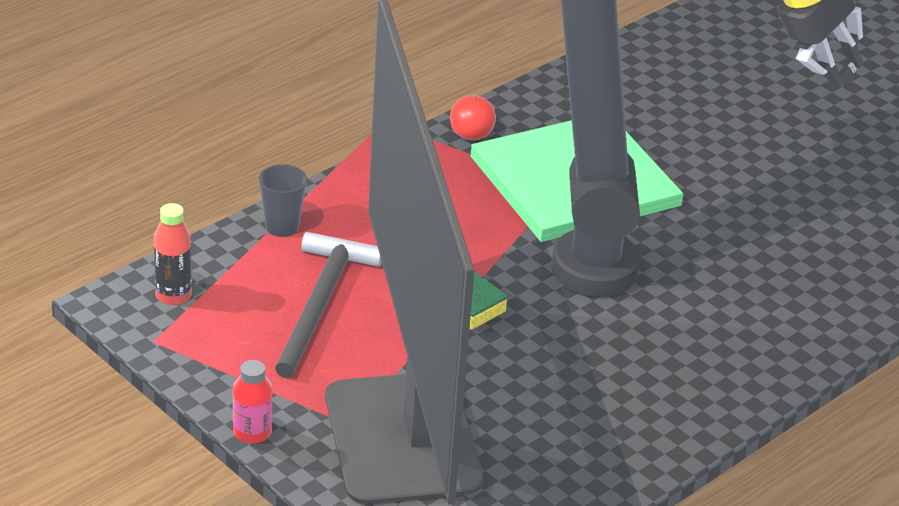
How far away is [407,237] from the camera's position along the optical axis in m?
2.616

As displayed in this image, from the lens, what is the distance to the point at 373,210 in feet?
9.351

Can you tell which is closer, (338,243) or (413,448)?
(413,448)

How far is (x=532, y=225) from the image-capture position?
3132 millimetres

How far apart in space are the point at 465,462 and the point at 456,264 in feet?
1.574

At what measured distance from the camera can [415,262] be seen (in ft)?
8.454

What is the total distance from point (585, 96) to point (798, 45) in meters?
0.277

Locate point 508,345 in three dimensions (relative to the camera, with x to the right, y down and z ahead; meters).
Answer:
(0.077, 0.121, 2.942)

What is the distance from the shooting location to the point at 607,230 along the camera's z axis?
9.742 feet

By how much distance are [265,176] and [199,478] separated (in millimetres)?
724

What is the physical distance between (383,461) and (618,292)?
1.545 ft

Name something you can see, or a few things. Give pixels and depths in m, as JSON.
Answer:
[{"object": "monitor", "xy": [423, 306], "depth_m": 2.548}, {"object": "bottle", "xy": [252, 403], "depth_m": 2.725}]

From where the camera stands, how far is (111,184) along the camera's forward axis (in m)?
4.213

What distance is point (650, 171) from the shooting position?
3.227m

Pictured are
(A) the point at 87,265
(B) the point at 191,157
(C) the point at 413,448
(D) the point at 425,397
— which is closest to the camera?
(D) the point at 425,397

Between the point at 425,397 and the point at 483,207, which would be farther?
the point at 483,207

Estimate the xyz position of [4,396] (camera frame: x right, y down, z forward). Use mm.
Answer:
(-743, 239, 3735)

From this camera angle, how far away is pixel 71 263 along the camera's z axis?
4.020 metres
